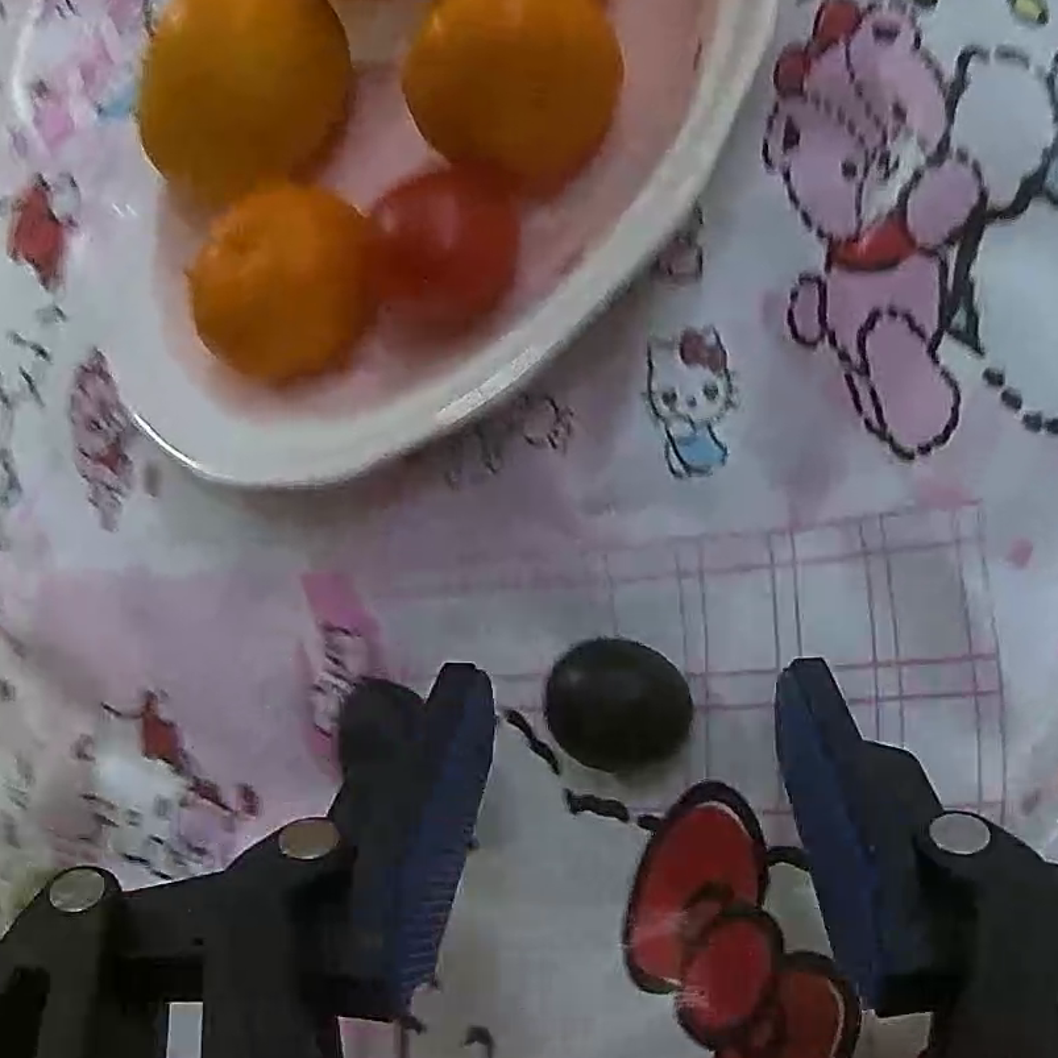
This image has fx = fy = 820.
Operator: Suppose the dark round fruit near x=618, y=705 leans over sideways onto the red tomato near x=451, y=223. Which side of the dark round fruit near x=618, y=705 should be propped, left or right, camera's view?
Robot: left
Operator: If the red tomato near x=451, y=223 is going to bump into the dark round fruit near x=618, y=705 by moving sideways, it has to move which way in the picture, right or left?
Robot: right
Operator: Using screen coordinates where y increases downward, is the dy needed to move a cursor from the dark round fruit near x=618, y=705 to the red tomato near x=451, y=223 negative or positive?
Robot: negative
